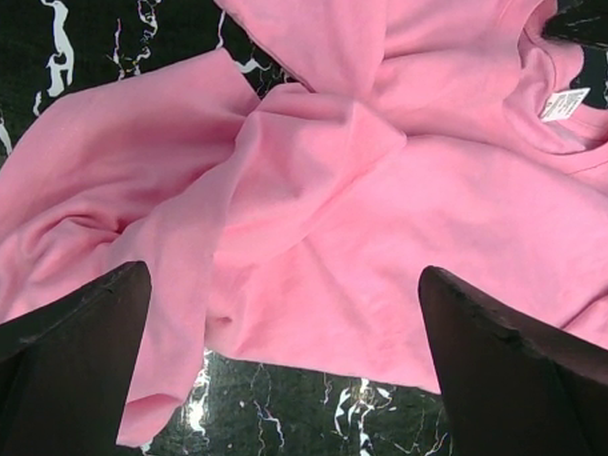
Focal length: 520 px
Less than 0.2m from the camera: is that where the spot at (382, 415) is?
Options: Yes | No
No
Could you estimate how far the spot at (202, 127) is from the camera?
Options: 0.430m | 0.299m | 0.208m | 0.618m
0.299m
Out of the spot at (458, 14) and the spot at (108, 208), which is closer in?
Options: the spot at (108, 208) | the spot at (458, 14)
the spot at (108, 208)
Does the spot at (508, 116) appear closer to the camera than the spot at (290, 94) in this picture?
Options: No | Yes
No
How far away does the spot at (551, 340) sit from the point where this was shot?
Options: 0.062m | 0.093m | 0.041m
0.093m
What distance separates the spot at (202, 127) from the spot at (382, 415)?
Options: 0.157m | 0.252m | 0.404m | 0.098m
0.252m
